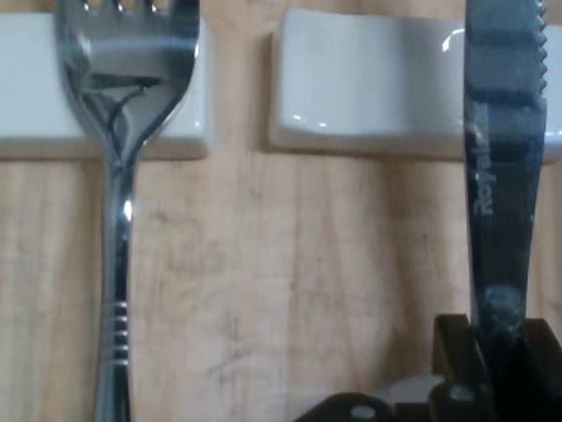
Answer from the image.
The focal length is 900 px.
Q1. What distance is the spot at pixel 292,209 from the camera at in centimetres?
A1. Close to 22.8 cm.

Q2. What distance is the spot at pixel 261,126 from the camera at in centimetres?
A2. Close to 23.2 cm.

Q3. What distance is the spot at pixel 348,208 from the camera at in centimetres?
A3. Close to 22.9 cm.

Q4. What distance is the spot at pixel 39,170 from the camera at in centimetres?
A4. Close to 22.7 cm.

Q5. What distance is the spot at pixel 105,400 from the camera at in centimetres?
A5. Close to 20.3 cm.

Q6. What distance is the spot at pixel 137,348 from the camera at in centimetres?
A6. Close to 22.1 cm.

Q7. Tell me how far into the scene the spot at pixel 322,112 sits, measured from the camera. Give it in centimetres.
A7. The depth is 21.8 cm.

